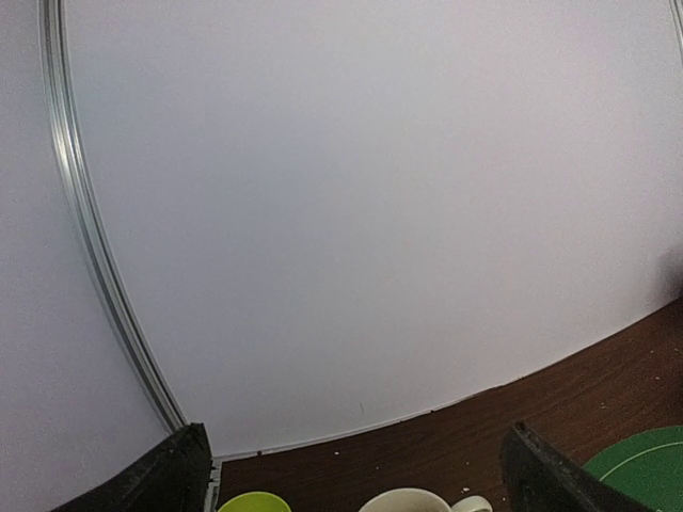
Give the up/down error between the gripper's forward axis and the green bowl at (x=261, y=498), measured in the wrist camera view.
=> down: 0.366 m
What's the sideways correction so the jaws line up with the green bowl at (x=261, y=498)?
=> left: 0.124 m
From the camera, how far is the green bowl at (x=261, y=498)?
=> 0.404 m
